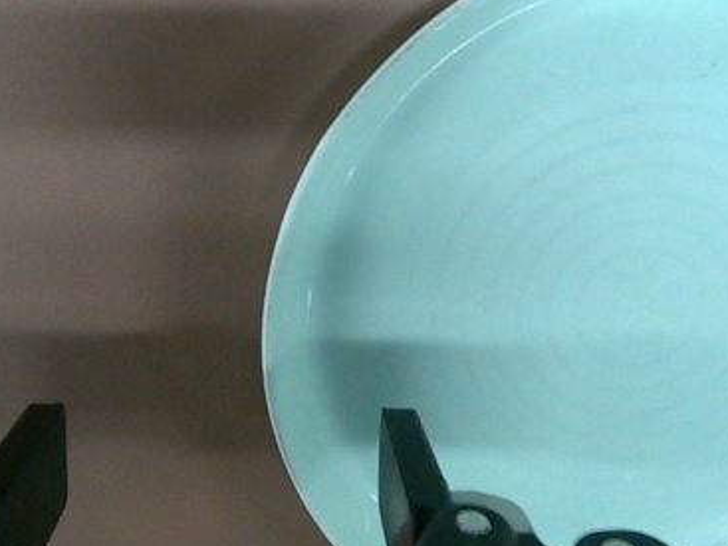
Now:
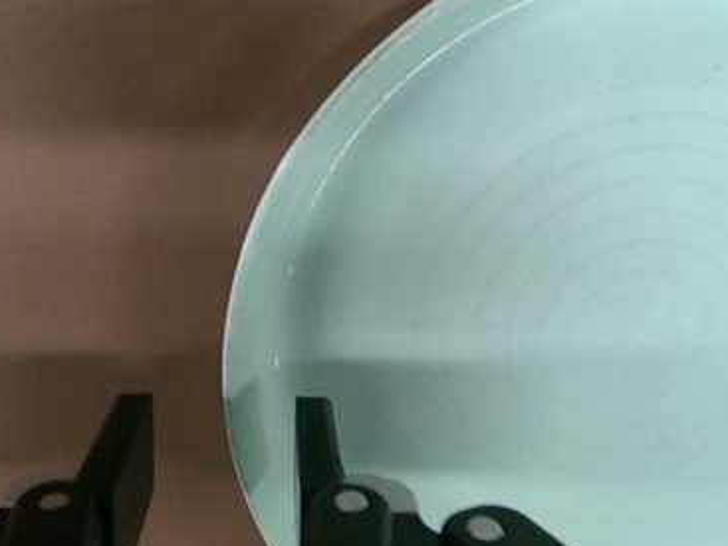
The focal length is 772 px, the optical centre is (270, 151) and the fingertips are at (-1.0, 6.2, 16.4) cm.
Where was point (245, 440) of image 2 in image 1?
[283, 415]
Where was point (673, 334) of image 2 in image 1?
[671, 307]
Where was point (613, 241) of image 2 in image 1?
[616, 221]
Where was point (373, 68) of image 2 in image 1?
[403, 60]
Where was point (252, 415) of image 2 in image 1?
[287, 390]
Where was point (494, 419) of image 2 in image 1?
[510, 391]
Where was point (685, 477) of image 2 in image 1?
[680, 443]
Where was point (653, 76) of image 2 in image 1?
[654, 71]
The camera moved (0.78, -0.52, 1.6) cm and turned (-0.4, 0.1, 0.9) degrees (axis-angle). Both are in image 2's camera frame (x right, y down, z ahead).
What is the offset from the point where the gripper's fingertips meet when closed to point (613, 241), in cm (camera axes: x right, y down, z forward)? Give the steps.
Match in image 1: (616, 221)
Lens distortion: small
Without the rotation = (616, 221) rotated by (0.4, -0.1, -0.9) degrees = (615, 210)
Parallax in y = 210 - 241 = -31 px
Pixels from centre = 210 - 151 = 59 px
Depth = (focal length · move down - pixels from centre · move ahead) / parallax = (772 · (-0.52) - 59 · 1.6) / (-31) = (-401.44 - 94.4) / (-31) = -495.84 / (-31) = 16.0 cm
Right of the camera = (x - centre x) · depth / focal length = (613 - 270) · 16.0 / 772 = 7.1 cm
Down from the camera = (y - centre y) · depth / focal length = (241 - 151) · 16.0 / 772 = 1.9 cm
From the fingertips = (right, down, depth) - fingertips = (7.1, 1.9, 16.0) - (-1.0, 6.2, 16.4) = (8.1, -4.3, -0.4) cm
Is that point where the fingertips would close? no
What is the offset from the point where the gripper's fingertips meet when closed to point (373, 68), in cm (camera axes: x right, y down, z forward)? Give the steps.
Match in image 1: (403, 60)
Lens distortion: small
Without the rotation = (403, 60) rotated by (0.4, -0.1, -0.9) degrees = (400, 52)
Parallax in x = 400 - 373 = 27 px
Pixels from centre = 400 - 270 = 130 px
Depth = (focal length · move right - pixels from centre · move ahead) / parallax = (772 · 0.78 - 130 · 1.6) / 27 = (602.16 - 208) / 27 = 394.16 / 27 = 14.6 cm
Right of the camera = (x - centre x) · depth / focal length = (373 - 270) · 14.6 / 772 = 1.9 cm
Down from the camera = (y - centre y) · depth / focal length = (68 - 151) · 14.6 / 772 = -1.6 cm
From the fingertips = (right, down, depth) - fingertips = (1.9, -1.6, 14.6) - (-1.0, 6.2, 16.4) = (2.9, -7.8, -1.8) cm
Is that point where the fingertips would close? no
